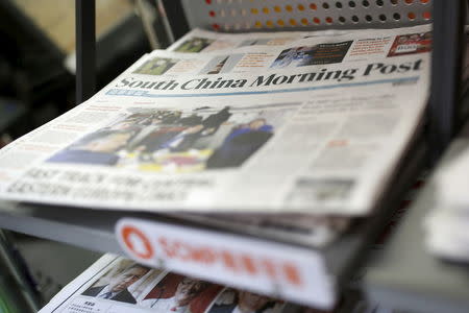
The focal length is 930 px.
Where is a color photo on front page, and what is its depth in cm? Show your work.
Pixel: (179, 138)
Edges: (48, 161), (294, 111)
Size in pixels = sqrt((294 - 48)**2 + (161 - 111)**2) = 251 px
Real size ~ 22.4 cm
Depth = focal length * real size / size in pixels = 930 * 22.4 / 251 = 83.0 cm
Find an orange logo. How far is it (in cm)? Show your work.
Pixel: (137, 242)
Edges: (123, 226), (151, 257)
Size in pixels = sqrt((151 - 123)**2 + (257 - 226)**2) = 42 px
Real size ~ 3.4 cm
Depth = focal length * real size / size in pixels = 930 * 3.4 / 42 = 75.3 cm
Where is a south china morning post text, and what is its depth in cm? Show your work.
Pixel: (268, 77)
Edges: (108, 93), (421, 68)
Size in pixels = sqrt((421 - 108)**2 + (93 - 68)**2) = 314 px
Real size ~ 29.8 cm
Depth = focal length * real size / size in pixels = 930 * 29.8 / 314 = 88.3 cm
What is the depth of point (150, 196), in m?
0.736
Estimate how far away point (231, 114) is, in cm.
85.7
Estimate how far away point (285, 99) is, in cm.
85.5
